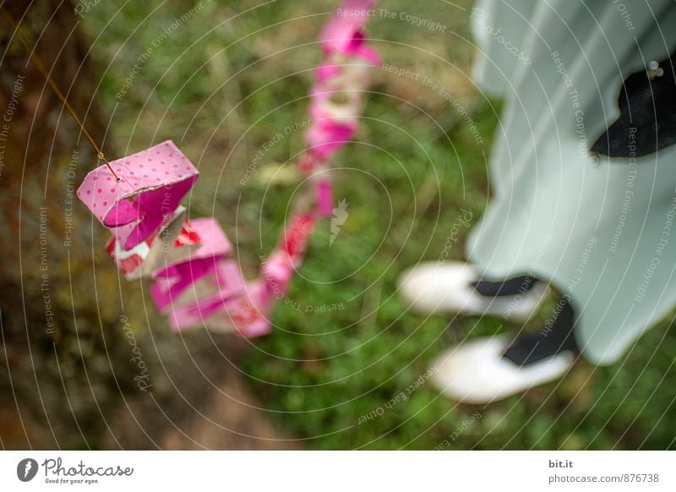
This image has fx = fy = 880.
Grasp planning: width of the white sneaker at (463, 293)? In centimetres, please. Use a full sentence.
Edge to edge, the white sneaker at (463, 293) spans 8.1 centimetres.
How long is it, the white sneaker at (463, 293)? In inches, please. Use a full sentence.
Taking its longest dimension, the white sneaker at (463, 293) measures about 9.1 inches.
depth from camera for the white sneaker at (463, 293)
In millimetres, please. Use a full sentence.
Looking through the camera, the white sneaker at (463, 293) is about 1436 millimetres away.
